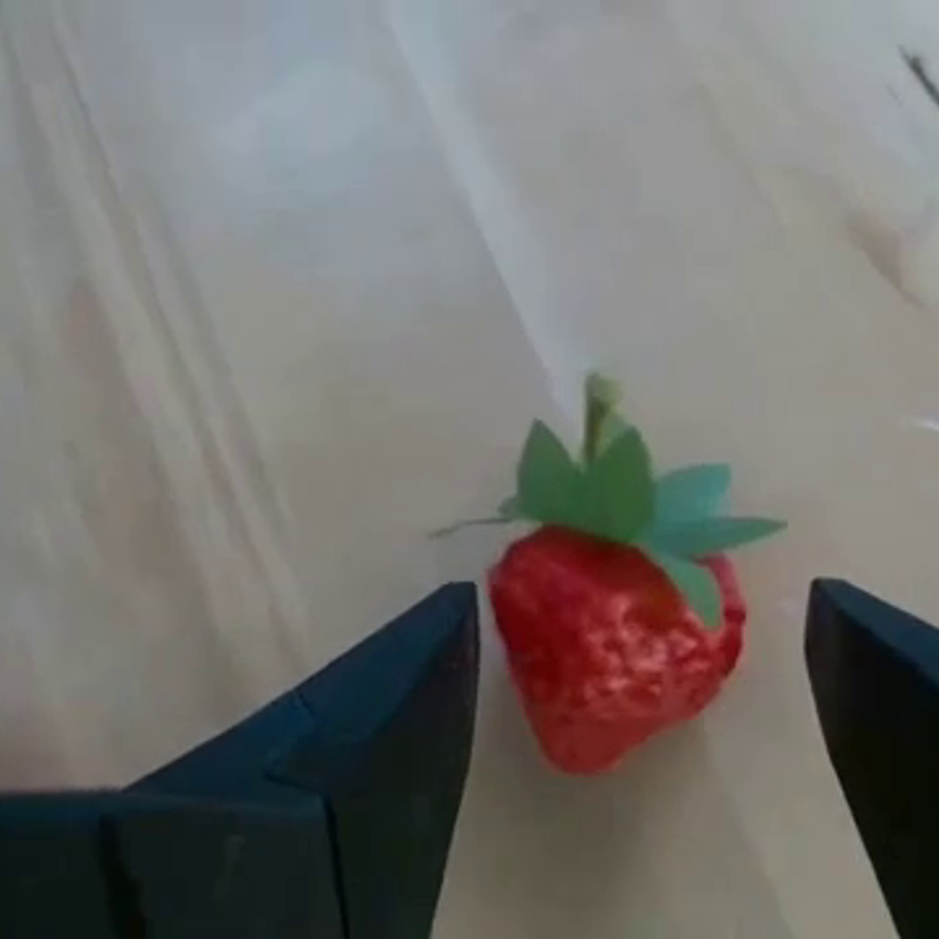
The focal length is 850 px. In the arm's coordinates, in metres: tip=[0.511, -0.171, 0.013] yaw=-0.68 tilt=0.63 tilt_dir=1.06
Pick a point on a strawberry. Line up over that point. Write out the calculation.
Strawberry: at (614, 640)
Where the gripper would land: (651, 613)
Gap right in the picture ~ -0.004 m
Gap up in the picture ~ -0.005 m
Picture right, in the arm's axes = (cos(yaw), sin(yaw)) = (cos(-0.68), sin(-0.68)) = (0.778, -0.629)
Picture up, in the arm's axes = (-sin(yaw), cos(yaw)) = (0.629, 0.778)
Move = gap right * picture right + gap up * picture up = -0.004 * (0.778, -0.629) + (-0.005) * (0.629, 0.778) = (-0.006, -0.001) m
New position = tip + move = (0.511, -0.171) + (-0.006, -0.001) = (0.505, -0.172) m
Length of the move = sqrt((-0.006)**2 + (-0.001)**2) = 0.006 m
Lined up already (within 0.02 m)? 0.006 < 0.02, so yes
